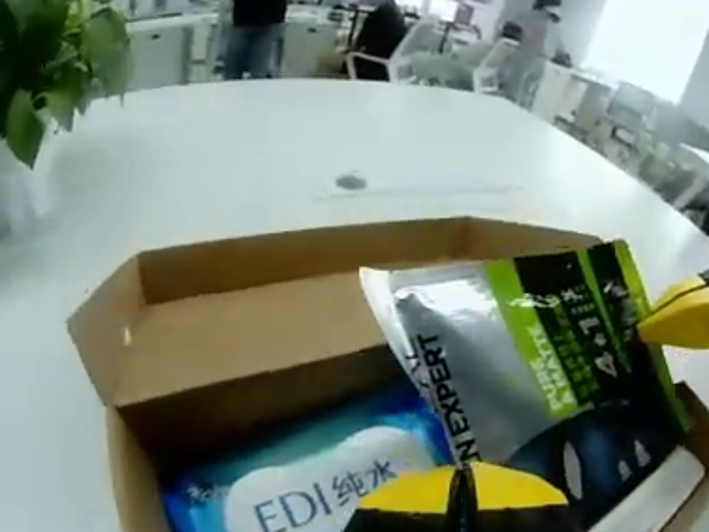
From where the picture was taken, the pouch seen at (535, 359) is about 5.8 in away.
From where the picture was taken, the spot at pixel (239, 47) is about 93.1 in away.
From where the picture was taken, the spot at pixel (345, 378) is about 7.3 in away.
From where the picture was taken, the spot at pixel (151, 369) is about 6.8 in away.
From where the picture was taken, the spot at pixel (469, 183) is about 21.7 in away.
